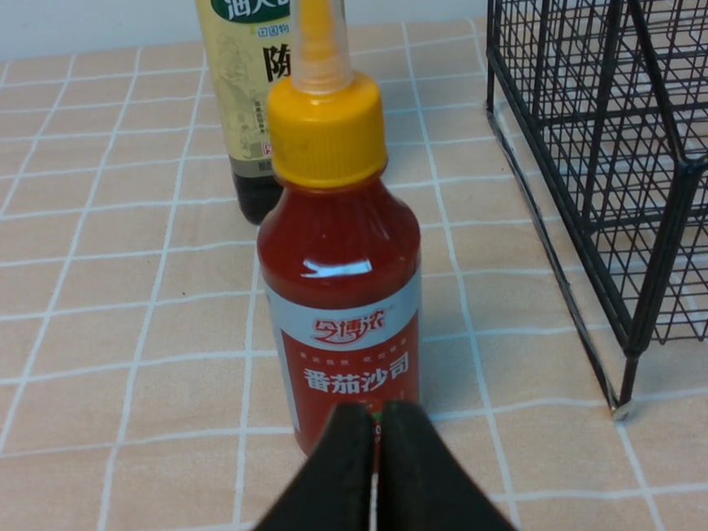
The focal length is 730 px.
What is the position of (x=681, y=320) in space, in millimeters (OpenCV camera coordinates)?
(142, 24, 317)

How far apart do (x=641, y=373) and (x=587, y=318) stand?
0.035 meters

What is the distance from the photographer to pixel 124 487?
270mm

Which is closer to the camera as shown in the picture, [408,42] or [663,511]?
[663,511]

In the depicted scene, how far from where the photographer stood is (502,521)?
79 mm

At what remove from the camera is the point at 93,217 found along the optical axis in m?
0.399

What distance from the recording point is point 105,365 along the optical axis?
317 millimetres

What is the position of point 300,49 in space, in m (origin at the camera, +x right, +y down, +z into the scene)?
(-0.013, -0.052, 0.178)

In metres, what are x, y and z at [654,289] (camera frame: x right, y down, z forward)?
(0.094, 0.008, 0.230)

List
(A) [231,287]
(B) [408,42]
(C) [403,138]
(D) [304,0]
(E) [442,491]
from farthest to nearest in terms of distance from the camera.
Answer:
(B) [408,42] > (C) [403,138] > (A) [231,287] > (D) [304,0] > (E) [442,491]

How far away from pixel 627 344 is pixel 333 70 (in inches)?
5.94

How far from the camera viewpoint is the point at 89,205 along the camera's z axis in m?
0.408

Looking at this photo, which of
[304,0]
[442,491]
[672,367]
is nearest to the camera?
[442,491]

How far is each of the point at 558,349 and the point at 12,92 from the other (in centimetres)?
41.2

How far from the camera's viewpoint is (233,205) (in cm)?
40.1

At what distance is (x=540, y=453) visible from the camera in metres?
0.271

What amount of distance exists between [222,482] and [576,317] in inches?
6.49

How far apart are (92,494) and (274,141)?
0.157m

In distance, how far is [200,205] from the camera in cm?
40.2

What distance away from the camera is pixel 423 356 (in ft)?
1.016

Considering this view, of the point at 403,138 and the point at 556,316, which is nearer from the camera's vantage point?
the point at 556,316

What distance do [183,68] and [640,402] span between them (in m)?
0.387

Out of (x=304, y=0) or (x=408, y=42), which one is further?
(x=408, y=42)
